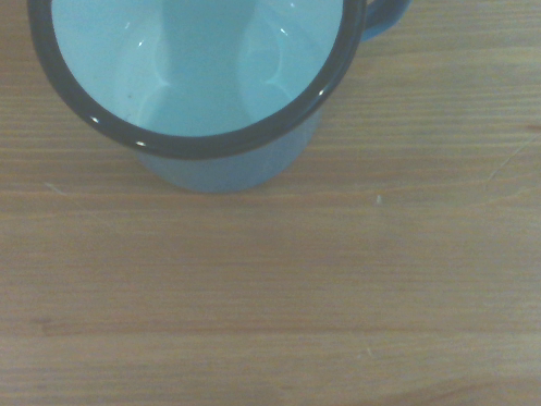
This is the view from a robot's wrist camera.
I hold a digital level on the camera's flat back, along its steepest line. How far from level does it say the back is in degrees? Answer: 9
